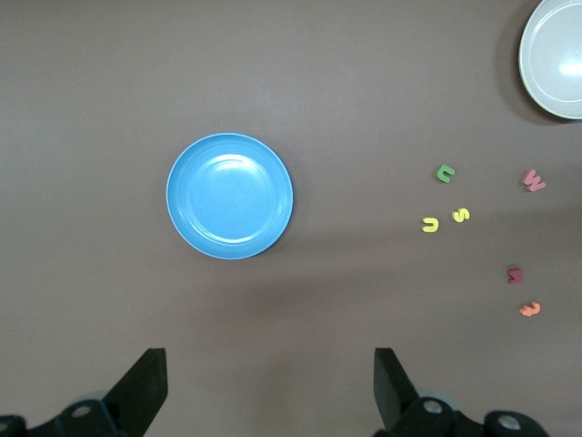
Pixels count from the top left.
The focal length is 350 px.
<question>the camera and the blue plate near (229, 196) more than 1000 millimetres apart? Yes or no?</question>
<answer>no</answer>
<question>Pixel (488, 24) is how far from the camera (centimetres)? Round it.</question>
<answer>53 centimetres</answer>
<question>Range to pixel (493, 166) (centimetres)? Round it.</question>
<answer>56 centimetres</answer>
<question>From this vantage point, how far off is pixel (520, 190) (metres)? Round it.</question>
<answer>0.57 metres</answer>
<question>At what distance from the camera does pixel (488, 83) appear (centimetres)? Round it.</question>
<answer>54 centimetres</answer>
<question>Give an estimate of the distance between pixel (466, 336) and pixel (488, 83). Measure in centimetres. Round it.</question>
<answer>42 centimetres</answer>
